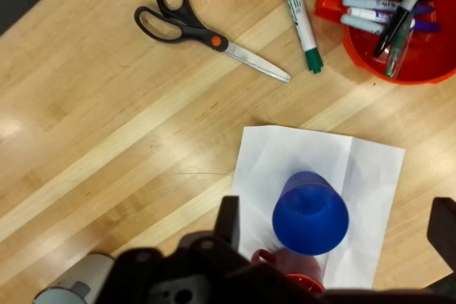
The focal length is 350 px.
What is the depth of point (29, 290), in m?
0.542
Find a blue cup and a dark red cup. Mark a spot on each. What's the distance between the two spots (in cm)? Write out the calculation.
Blue cup: at (310, 219), depth: about 35.9 cm
Dark red cup: at (295, 266), depth: about 43.7 cm
Difference in the image plane: about 7.0 cm
Depth difference = 43.7 - 35.9 = 7.8 cm
Distance = sqrt(difference in the image plane^2 + depth difference^2) = sqrt(7.0^2 + 7.8^2) = 10.5 cm
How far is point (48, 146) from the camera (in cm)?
47.5
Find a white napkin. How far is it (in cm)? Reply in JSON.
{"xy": [371, 190], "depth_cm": 44.8}
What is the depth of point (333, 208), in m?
0.352
